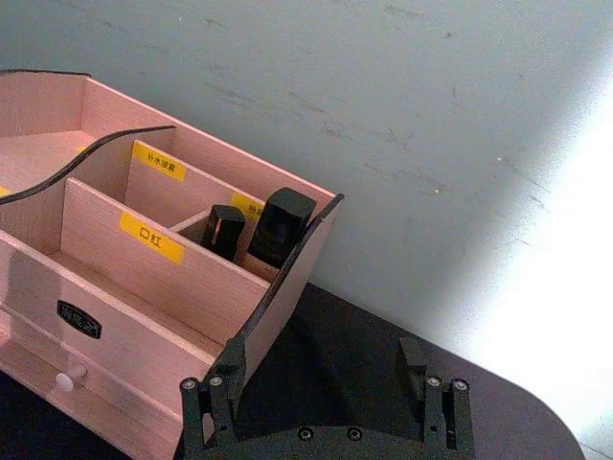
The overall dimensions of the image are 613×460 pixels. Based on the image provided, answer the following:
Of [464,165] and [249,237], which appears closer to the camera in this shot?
[249,237]

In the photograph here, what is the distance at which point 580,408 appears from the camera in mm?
427

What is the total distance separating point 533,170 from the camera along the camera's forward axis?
35.0 cm

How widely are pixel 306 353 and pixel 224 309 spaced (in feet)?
0.413

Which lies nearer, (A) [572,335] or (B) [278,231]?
(B) [278,231]

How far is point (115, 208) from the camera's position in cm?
24.5

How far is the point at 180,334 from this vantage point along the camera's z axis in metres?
0.251

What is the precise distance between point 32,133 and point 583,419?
0.649 metres

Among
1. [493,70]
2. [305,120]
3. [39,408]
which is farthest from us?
[305,120]

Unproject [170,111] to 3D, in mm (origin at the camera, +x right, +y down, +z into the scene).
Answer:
(-154, -137, 433)

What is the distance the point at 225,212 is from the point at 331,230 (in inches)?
7.77

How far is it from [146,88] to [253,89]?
0.134m

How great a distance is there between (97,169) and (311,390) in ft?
0.778

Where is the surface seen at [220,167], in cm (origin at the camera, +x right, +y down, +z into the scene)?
(-7.5, -5.6, 33.7)

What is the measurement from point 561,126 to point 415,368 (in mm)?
300

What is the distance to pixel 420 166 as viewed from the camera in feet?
1.240

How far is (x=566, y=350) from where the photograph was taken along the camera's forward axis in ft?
1.332

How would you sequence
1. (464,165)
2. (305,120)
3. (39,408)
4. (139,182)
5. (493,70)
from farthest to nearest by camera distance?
(305,120), (464,165), (493,70), (139,182), (39,408)

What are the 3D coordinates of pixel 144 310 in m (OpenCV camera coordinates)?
(-0.110, 0.055, 0.257)

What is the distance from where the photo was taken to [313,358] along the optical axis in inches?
13.18

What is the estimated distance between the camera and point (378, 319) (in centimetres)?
42.6

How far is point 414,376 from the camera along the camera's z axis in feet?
0.471

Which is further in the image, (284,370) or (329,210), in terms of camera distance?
(284,370)
